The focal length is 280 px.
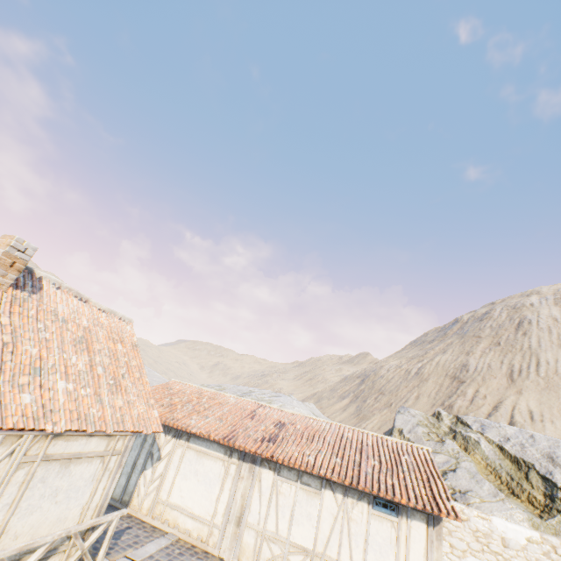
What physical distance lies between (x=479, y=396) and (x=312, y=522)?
40.4m

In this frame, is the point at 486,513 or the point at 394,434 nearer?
the point at 486,513

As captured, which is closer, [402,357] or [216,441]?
[216,441]

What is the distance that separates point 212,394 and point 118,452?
6616 millimetres

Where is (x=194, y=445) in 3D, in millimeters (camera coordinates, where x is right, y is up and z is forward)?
(-3162, -6052, 10273)

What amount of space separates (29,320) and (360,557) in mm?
10586

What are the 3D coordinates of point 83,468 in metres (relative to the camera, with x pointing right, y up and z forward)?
(-4.37, -4.18, 6.23)

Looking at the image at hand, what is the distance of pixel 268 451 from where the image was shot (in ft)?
29.0

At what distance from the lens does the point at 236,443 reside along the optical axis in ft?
29.9

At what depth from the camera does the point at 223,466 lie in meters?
9.72

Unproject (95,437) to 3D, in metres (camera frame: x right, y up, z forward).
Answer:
(-4.24, -3.61, 6.44)

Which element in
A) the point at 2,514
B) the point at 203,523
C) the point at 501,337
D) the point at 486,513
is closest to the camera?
the point at 2,514

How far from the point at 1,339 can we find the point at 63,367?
1362 mm

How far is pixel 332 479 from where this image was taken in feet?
26.6

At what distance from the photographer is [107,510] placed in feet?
31.2

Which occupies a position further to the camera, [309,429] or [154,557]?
[309,429]

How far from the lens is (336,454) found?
9.51m

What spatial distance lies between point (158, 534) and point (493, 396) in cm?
4393

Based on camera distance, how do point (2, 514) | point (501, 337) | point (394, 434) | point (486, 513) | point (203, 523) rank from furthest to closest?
point (501, 337), point (394, 434), point (486, 513), point (203, 523), point (2, 514)

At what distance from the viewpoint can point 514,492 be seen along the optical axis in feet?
42.7

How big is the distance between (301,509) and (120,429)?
5.97 meters

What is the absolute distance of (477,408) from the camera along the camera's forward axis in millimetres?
35969

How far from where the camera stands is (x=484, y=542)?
957 cm
